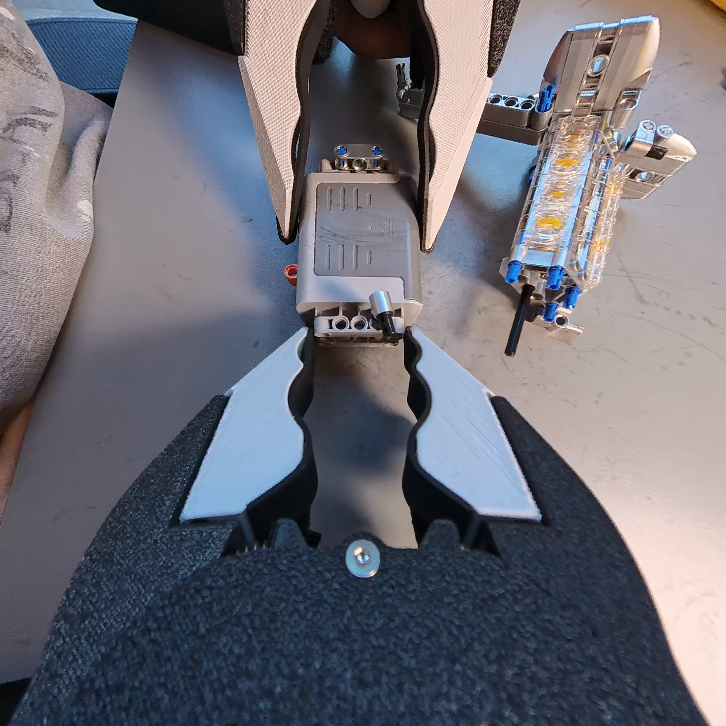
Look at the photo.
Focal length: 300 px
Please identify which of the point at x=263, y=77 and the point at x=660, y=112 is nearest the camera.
point at x=263, y=77
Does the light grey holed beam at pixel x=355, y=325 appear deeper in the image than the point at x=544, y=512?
Yes.
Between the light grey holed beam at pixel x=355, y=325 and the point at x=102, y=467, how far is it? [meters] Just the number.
0.14
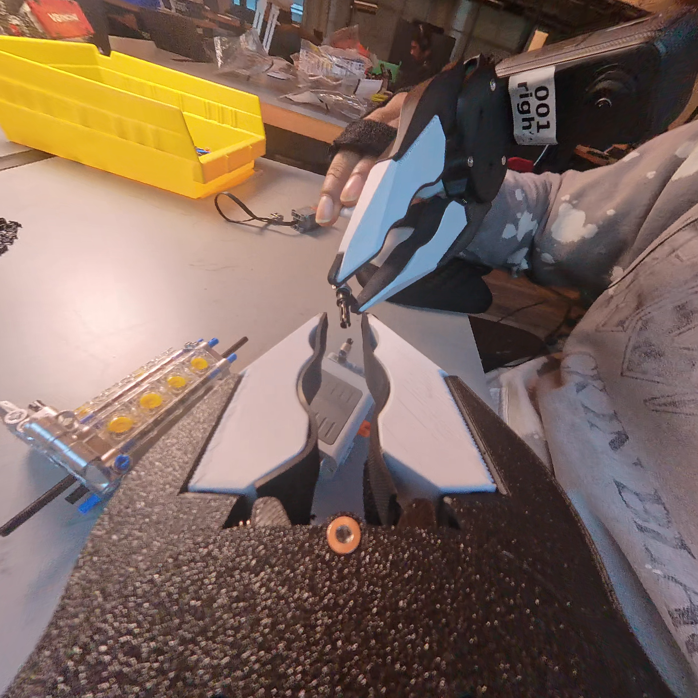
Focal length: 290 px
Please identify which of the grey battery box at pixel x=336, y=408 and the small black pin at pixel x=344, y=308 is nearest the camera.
small black pin
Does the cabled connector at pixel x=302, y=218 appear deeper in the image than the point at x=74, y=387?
Yes.
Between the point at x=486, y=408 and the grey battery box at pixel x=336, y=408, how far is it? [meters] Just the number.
0.12
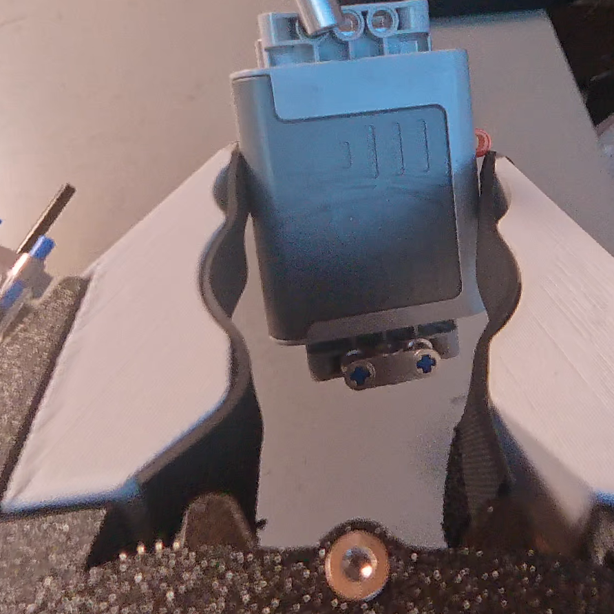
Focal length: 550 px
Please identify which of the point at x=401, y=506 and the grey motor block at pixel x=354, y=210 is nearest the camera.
grey motor block at pixel x=354, y=210
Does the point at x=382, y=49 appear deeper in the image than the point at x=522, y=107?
No.
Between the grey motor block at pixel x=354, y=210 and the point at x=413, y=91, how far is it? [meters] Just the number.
0.03
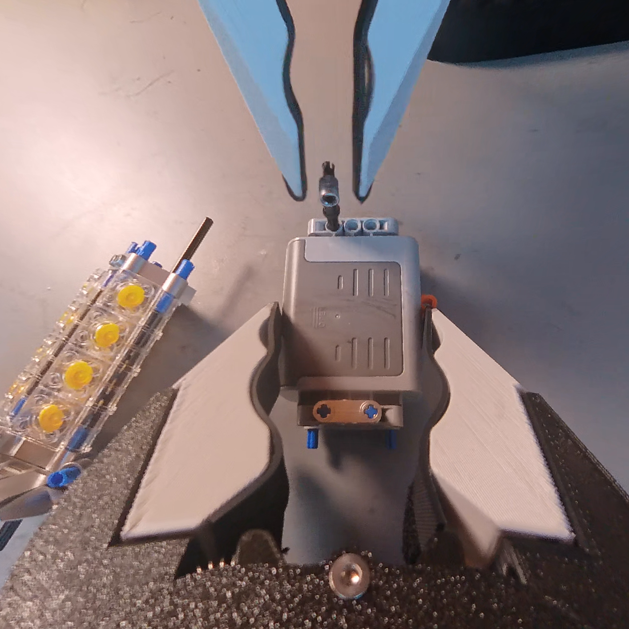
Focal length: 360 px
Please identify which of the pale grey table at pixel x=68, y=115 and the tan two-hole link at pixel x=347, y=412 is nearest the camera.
tan two-hole link
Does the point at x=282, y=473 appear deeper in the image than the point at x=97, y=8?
No.
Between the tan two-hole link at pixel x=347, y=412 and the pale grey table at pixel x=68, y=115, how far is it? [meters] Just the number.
0.25
